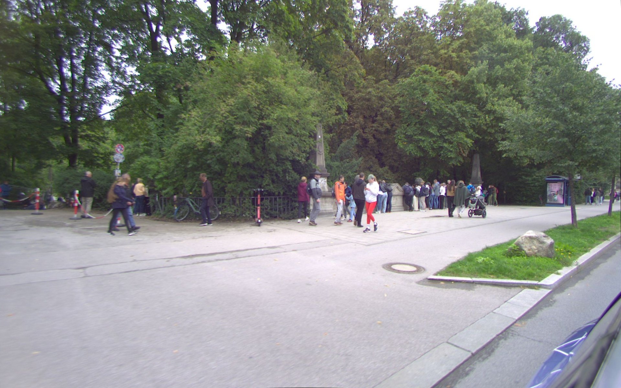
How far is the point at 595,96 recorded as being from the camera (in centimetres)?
1115

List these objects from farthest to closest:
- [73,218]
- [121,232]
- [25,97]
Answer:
[25,97] → [73,218] → [121,232]

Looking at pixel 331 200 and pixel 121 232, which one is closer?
pixel 121 232

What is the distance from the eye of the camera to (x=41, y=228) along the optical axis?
8.84 meters

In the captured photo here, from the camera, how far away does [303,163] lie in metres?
13.1

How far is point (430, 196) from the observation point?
2017cm

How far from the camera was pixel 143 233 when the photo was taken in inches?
341

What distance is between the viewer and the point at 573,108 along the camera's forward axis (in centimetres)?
1131

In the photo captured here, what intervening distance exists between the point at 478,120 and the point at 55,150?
98.5 feet

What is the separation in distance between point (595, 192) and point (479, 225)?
31.8 meters

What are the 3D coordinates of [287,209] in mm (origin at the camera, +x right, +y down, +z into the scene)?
(-798, 790, 13568)

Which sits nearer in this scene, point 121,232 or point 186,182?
point 121,232

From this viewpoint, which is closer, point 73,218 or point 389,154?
point 73,218

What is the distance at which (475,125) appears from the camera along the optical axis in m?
25.6

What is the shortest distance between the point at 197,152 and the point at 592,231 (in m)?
14.0

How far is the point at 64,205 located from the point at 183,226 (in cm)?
1284

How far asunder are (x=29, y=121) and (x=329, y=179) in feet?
55.2

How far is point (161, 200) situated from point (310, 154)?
7.90 m

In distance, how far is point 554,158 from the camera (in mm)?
11867

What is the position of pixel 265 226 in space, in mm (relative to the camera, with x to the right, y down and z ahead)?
(-1336, 1129, 10440)

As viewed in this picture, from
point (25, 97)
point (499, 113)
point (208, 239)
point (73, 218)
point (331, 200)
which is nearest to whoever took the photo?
point (208, 239)

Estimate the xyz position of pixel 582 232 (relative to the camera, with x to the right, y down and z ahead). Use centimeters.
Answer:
(863, 128, 1001)

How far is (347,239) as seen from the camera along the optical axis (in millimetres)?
8199
